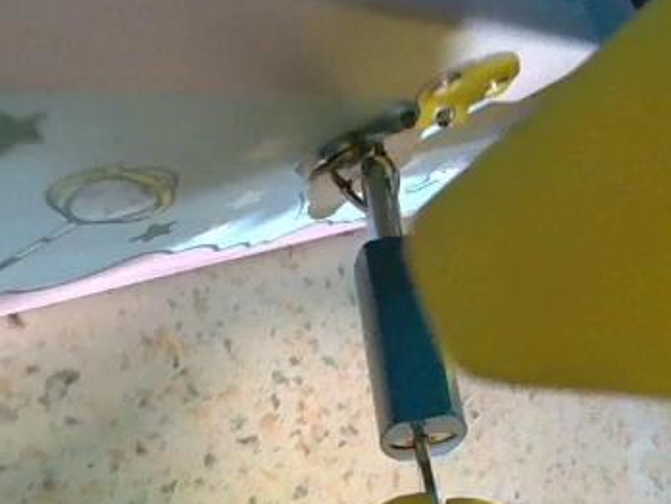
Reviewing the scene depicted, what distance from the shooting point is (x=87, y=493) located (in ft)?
0.36

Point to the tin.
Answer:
(49,172)

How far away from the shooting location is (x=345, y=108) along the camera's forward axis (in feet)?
0.31

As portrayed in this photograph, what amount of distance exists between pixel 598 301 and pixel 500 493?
138 millimetres

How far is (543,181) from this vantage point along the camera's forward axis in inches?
2.03

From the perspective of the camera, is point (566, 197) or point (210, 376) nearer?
point (566, 197)

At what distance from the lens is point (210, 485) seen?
4.90 inches

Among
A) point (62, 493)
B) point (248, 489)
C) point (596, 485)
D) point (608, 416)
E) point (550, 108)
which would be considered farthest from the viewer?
point (608, 416)

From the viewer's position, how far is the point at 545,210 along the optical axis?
52 millimetres

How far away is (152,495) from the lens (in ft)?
0.39

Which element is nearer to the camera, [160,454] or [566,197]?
[566,197]

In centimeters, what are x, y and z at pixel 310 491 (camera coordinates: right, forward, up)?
(-0.4, 13.7, -4.4)

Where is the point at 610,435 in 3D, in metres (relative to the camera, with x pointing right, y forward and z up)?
(0.087, 0.227, -0.058)

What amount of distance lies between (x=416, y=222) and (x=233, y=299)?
0.299 ft

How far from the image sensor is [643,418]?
24.9cm

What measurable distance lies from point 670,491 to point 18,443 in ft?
0.69

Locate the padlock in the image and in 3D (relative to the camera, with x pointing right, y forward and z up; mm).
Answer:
[406,351], at (9, 92, -12)

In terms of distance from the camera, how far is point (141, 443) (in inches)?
4.73

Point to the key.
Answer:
(427, 478)

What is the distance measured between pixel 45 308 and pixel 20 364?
0.01 metres
